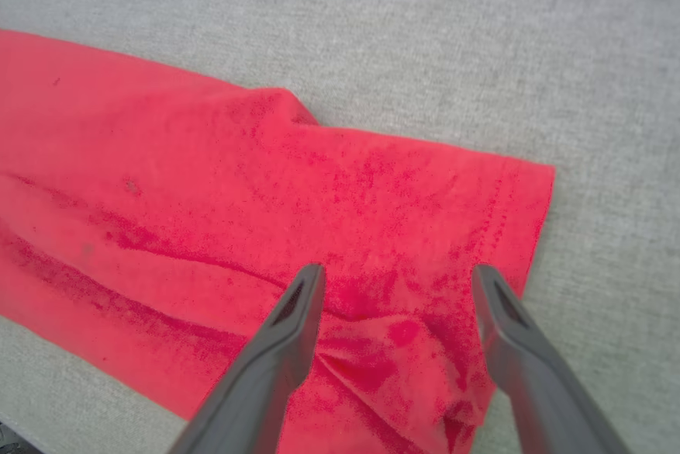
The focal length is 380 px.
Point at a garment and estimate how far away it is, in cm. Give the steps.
Location: (209, 172)
Edge pixels: (141, 392), (229, 84)
Size in pixels = sqrt((229 - 141)^2 + (392 - 84)^2) = 320 px
True size: about 13.4 cm
Distance from the camera = focal length * true size / size in pixels = 380 * 13.4 / 320 = 15.9 cm
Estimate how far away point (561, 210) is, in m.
0.132
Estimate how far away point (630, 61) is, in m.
0.141
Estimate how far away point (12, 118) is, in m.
0.189
